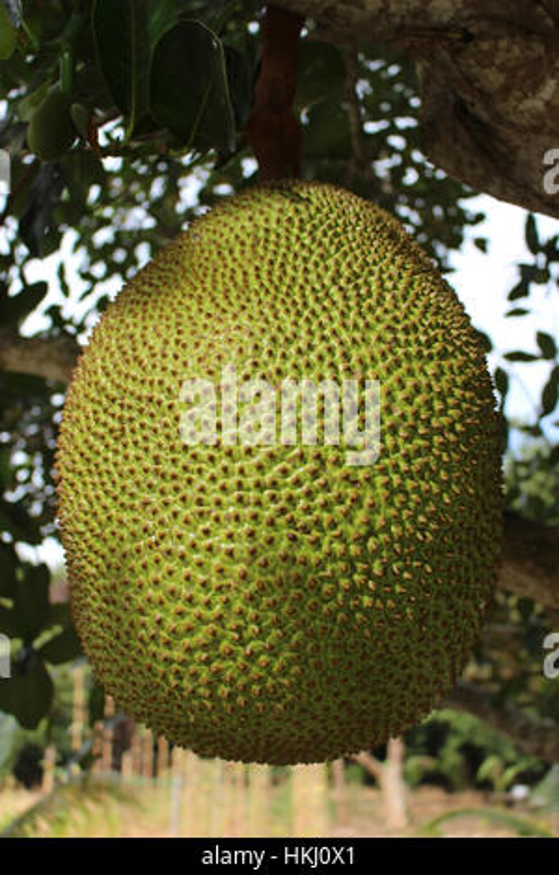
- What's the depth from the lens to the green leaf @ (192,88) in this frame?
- 90.0 centimeters
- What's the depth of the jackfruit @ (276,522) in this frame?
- 85.3 centimeters
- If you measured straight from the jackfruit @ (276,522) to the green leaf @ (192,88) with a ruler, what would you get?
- 30.9 centimeters
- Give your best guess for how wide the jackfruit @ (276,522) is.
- 29.9 centimeters
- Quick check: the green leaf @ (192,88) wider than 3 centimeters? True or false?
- true
